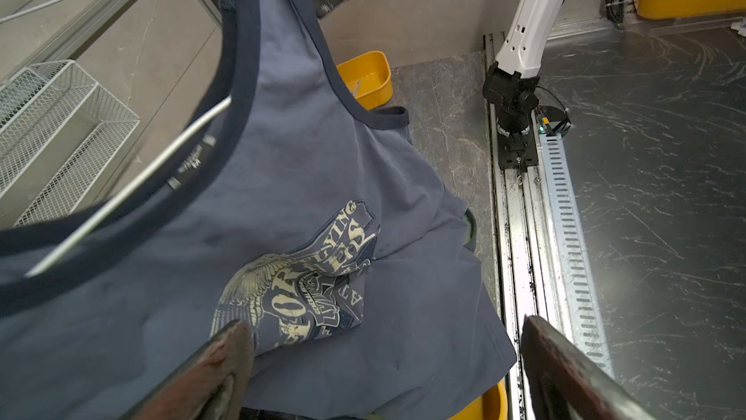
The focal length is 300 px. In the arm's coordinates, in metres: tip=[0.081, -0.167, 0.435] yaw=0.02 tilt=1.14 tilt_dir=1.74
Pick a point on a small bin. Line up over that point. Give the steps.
Small bin: at (487, 416)
Going straight down, the gripper lands at: (474, 390)
Error right in the picture: about 0.008 m
Error up in the picture: about -0.023 m
Picture right, in the arm's axes = (cos(yaw), sin(yaw)) = (cos(0.02), sin(0.02)) = (1.000, 0.020)
Picture up, in the arm's axes = (-sin(yaw), cos(yaw)) = (-0.020, 1.000)
Move = error right * picture right + error up * picture up = 0.008 * (1.000, 0.020) + (-0.023) * (-0.020, 1.000) = (0.008, -0.023) m
Goal = tip + move = (0.081, -0.167) + (0.008, -0.023) = (0.089, -0.190) m
Distance to move = sqrt(0.008^2 + (-0.023)^2) = 0.024 m
Lined up to begin with (within 0.02 m)? 0.024 >= 0.02, so no
